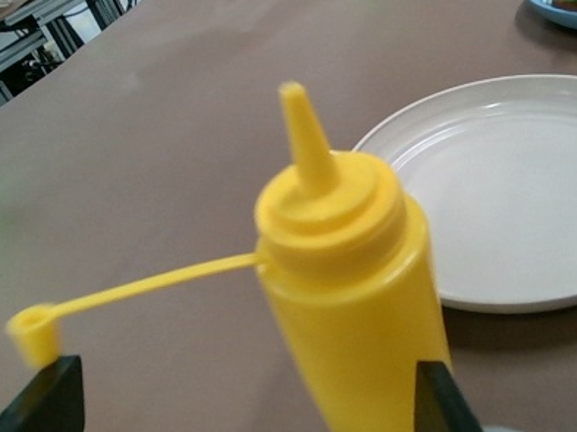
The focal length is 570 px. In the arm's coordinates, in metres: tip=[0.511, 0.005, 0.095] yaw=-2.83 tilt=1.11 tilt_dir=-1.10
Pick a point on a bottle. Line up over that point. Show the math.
Bottle: at (354, 310)
Where the gripper would land: below the image
Error right in the image ≈ 0.035 m
Error up in the image ≈ -0.007 m, after correcting for the viewing angle (in raw pixels, the point is above the landing spot)
Image right, in the arm's axes = (cos(yaw), sin(yaw)) = (cos(-2.83), sin(-2.83)) = (-0.952, -0.307)
Image up, in the arm's axes = (-sin(yaw), cos(yaw)) = (0.307, -0.952)
Move = error right × image right + error up × image up = 0.035 × (-0.952, -0.307) + (-0.007) × (0.307, -0.952) = (-0.035, -0.004) m
Goal = tip + move = (0.511, 0.005) + (-0.035, -0.004) = (0.476, 0.001) m
Length of the move = √((-0.035)² + (-0.004)²) = 0.035 m
Lined up before the move (within 0.02 m)? 0.035 ≥ 0.02, so no
